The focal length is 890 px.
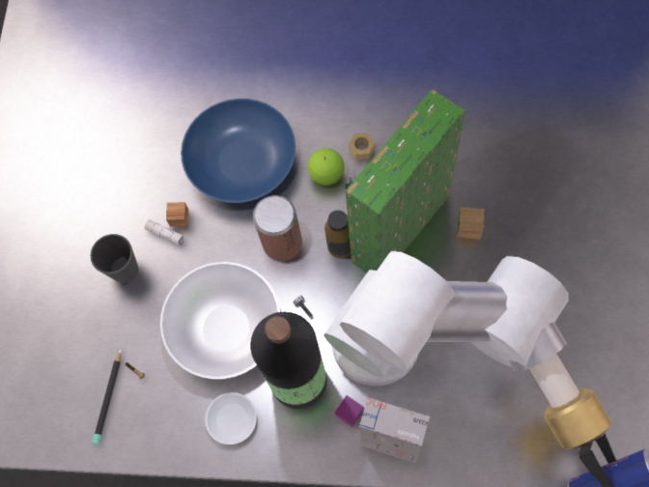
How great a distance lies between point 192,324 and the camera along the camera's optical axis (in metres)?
1.404

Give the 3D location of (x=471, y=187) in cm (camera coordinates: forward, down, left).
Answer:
(146.6, -9.2, -24.4)

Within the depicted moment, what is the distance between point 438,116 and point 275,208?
0.970ft

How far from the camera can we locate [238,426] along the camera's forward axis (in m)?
1.347

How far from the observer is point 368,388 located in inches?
53.53

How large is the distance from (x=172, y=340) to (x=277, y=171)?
0.331m

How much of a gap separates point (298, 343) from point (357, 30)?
0.697m

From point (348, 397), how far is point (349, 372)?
0.124ft

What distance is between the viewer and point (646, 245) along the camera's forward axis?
1.414 m

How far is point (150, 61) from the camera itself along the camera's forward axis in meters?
1.587

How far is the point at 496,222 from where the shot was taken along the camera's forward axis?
56.79 inches

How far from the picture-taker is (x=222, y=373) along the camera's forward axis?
135.2 centimetres

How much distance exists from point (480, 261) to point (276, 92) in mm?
462

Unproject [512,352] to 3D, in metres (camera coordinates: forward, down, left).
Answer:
(1.161, 0.142, -0.246)

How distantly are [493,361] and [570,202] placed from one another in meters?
0.299

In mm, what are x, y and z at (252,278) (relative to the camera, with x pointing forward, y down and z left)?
(1392, 55, 113)

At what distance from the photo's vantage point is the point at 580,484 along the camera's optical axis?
3.938ft

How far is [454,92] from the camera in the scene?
1531mm
